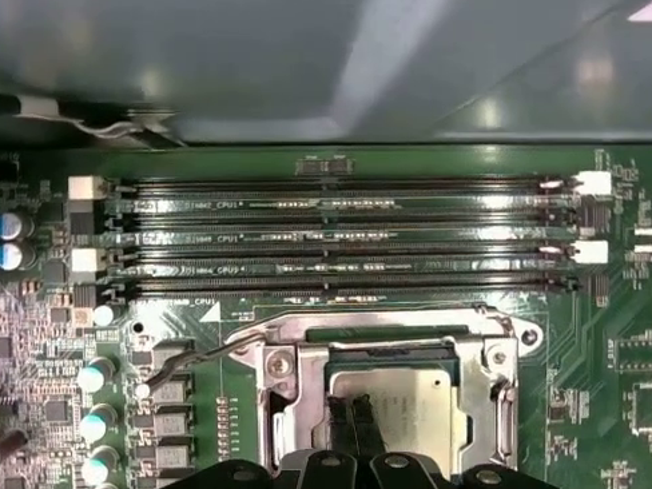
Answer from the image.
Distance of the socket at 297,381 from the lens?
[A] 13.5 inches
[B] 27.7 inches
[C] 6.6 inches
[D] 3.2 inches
C

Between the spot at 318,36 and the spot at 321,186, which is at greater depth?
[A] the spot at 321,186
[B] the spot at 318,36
A

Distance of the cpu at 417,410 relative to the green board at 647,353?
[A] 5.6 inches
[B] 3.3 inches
B

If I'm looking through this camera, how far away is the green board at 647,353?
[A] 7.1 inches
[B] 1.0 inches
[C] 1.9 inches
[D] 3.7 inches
A

